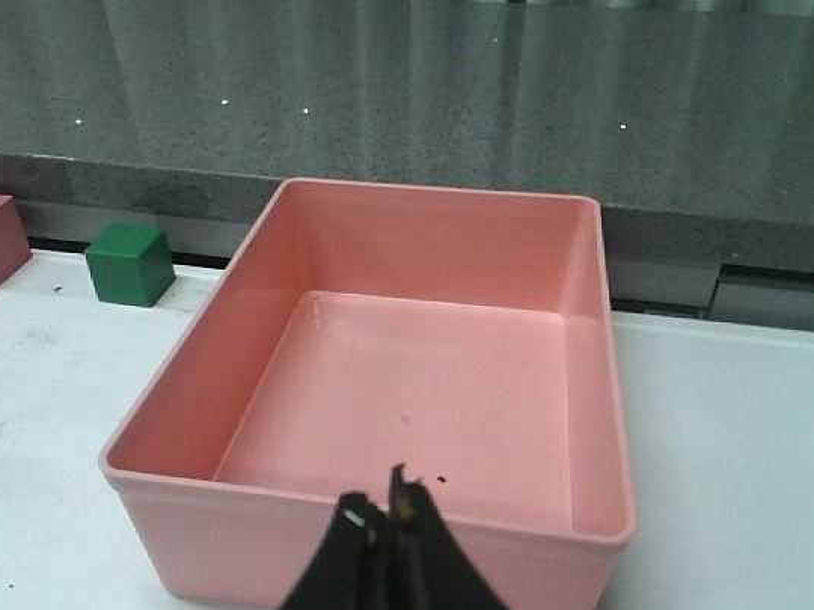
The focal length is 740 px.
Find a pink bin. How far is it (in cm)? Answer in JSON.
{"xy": [388, 324], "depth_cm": 58.5}
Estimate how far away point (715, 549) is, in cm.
42.2
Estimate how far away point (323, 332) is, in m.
0.579
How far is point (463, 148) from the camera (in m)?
0.634
